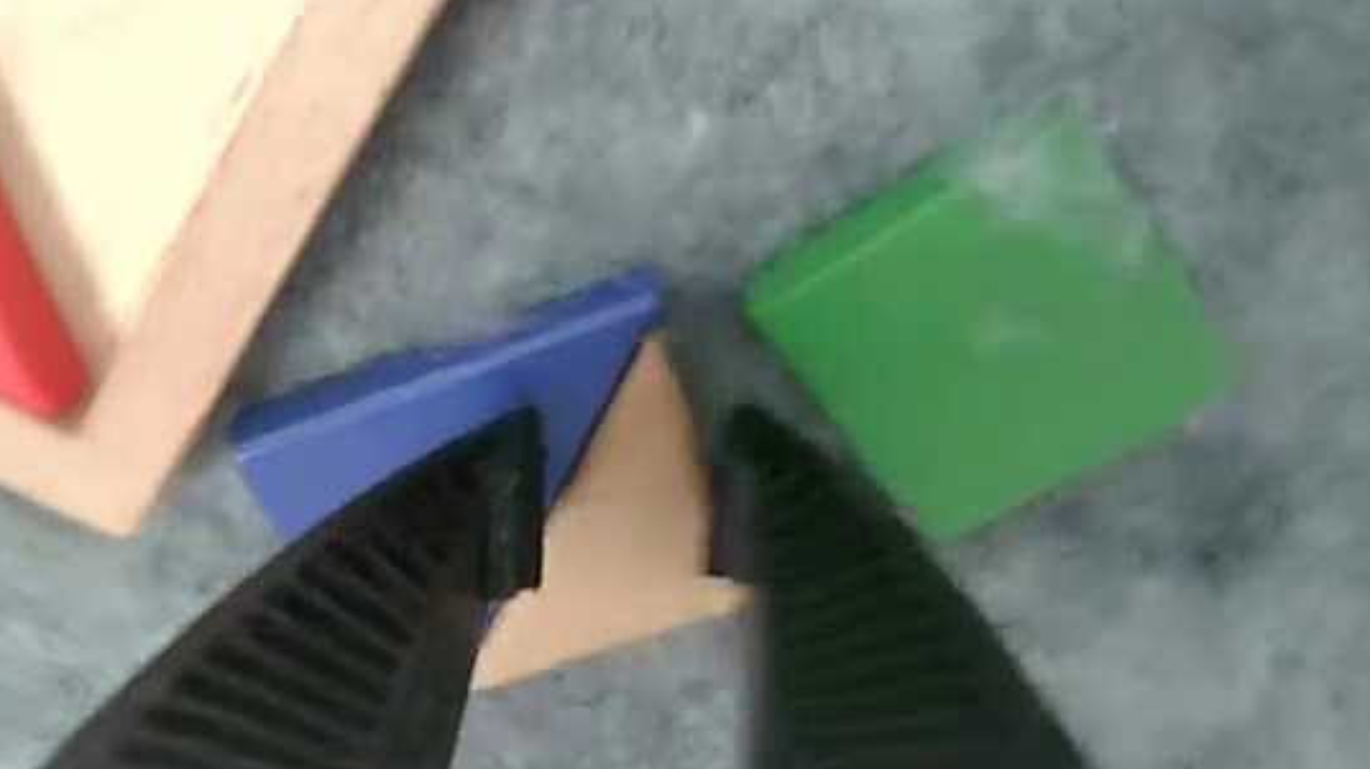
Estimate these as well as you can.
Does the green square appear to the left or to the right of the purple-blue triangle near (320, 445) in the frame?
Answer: right
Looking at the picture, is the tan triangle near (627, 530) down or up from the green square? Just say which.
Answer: down
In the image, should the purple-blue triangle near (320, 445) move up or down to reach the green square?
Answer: up
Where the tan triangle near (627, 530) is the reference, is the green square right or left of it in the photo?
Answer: right
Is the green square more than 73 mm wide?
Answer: no
